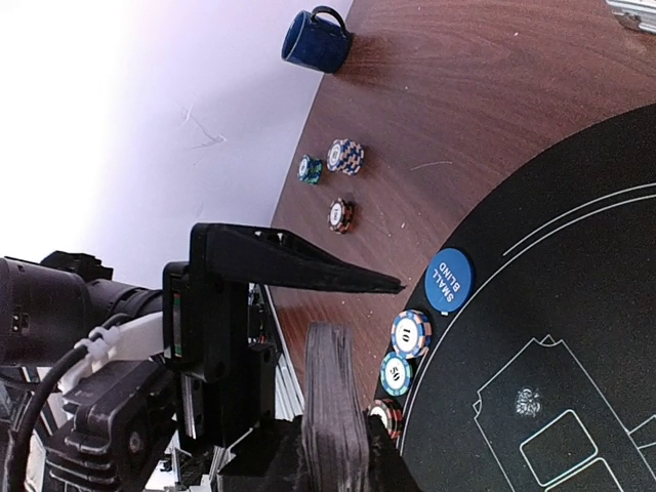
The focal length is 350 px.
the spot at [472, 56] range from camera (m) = 0.26
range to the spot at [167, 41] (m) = 0.50
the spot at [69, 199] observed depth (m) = 0.58
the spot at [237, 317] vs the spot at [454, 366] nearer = spot at [237, 317]
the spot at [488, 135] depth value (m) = 0.24
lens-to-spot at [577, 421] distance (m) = 0.14
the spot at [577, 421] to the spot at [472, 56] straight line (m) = 0.29
